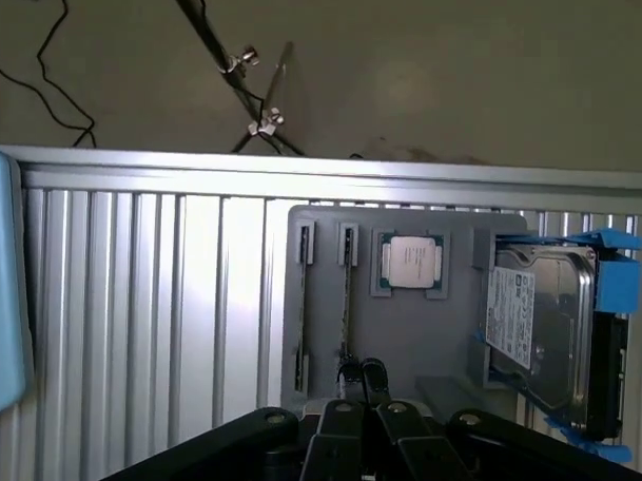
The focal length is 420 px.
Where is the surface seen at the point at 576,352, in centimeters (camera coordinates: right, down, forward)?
(13.3, 5.9, 21.4)

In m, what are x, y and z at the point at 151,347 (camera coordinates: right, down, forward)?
(-0.151, 0.095, 0.366)

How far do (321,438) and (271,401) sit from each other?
0.30 metres

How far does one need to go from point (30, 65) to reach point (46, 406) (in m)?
1.21

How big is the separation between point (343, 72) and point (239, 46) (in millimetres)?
307

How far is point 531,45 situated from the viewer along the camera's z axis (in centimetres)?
120.9

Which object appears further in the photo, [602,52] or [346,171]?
[602,52]

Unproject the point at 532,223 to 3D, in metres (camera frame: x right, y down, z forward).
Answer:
(0.188, -0.015, 0.366)

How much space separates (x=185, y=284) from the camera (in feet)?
1.20

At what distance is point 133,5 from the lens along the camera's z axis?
119.8 cm

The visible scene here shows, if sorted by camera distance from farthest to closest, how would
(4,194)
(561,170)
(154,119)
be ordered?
(154,119) → (561,170) → (4,194)

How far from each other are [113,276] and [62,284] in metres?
0.05

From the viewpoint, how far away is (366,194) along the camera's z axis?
365mm

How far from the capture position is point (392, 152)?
3.935 ft

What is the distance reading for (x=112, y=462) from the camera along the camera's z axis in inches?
14.36

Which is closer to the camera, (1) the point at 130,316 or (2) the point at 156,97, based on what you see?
(1) the point at 130,316

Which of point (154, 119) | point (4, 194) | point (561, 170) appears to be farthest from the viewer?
point (154, 119)

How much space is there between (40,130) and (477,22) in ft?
4.27

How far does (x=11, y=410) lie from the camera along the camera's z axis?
36.5 cm

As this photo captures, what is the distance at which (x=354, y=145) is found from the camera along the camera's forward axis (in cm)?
119.8

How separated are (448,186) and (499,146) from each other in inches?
37.42

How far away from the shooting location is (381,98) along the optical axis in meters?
1.20

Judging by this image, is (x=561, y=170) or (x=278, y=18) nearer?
(x=561, y=170)
